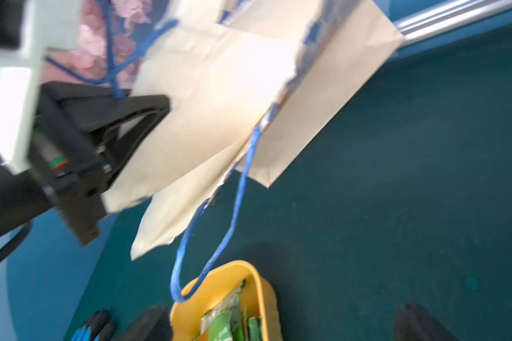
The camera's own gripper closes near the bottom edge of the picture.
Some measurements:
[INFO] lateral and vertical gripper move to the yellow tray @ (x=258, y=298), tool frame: 1 in left, then 10 in down.
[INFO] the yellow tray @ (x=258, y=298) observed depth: 16 in.
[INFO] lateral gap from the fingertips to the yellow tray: 1 in left.
